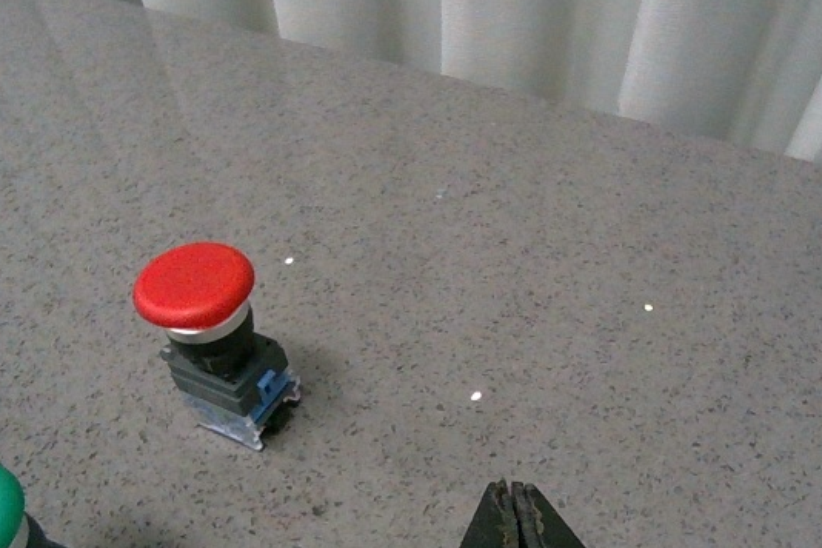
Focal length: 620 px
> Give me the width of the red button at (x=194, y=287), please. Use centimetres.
3.6
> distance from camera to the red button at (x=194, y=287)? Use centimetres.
19.5
